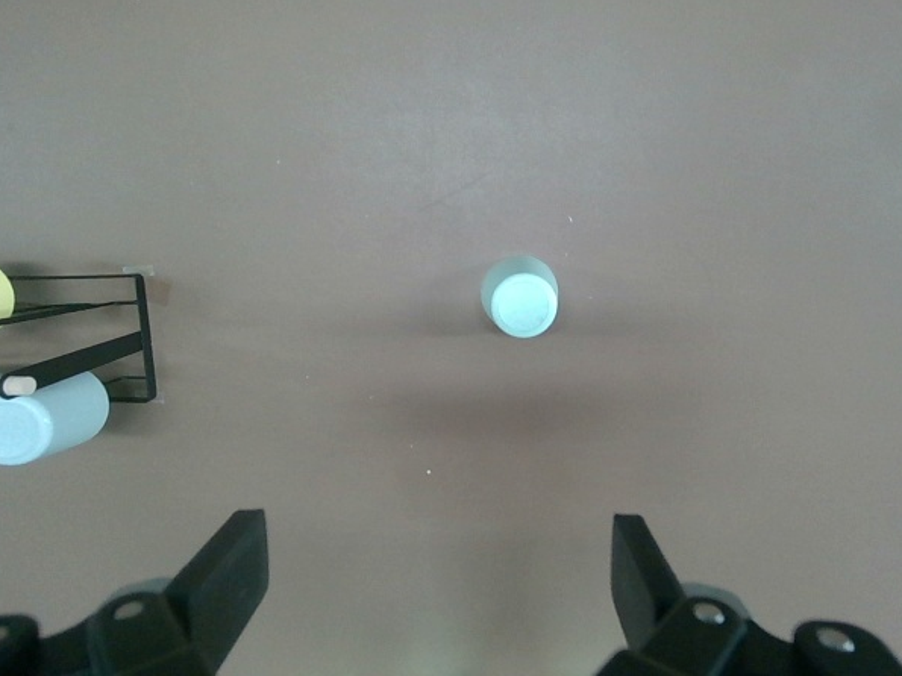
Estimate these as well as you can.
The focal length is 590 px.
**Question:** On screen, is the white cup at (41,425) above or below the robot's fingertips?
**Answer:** The white cup at (41,425) appears above the robot's fingertips in the frame.

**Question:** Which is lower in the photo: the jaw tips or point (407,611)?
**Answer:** Point (407,611) is lower in the photo.

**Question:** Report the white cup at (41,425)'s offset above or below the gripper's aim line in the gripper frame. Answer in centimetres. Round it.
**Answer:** For the arm to point straight at the white cup at (41,425), its up/down shift in the gripper frame is 6 cm down.

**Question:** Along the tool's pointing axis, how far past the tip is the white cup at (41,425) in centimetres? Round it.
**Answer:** Counting only the direction the gripper points, the white cup at (41,425) is ahead of the jaw tips by 29 cm.

